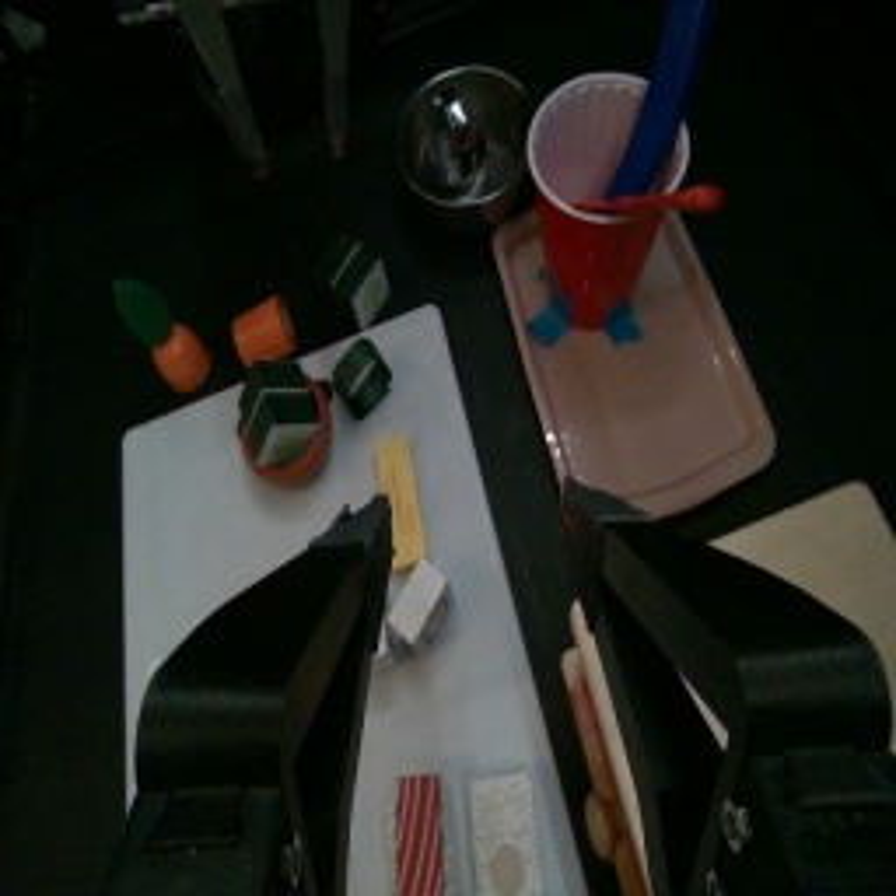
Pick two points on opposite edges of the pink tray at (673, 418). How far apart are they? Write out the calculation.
Physical size ≈ 14.6 cm
Opposite edges: (534, 384), (727, 320)
Apparent size = √((727 − 534)² + (384 − 320)²) = 203 px
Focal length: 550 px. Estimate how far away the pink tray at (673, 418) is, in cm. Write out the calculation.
Depth = focal length × physical size ÷ apparent size = 550 × 14.6 ÷ 203 = 39.6 cm
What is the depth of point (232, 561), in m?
0.384
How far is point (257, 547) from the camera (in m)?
0.385
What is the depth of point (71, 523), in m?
0.419
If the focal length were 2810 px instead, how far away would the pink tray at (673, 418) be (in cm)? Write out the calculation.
Depth = focal length × physical size ÷ apparent size = 2810 × 14.6 ÷ 203 = 202.1 cm
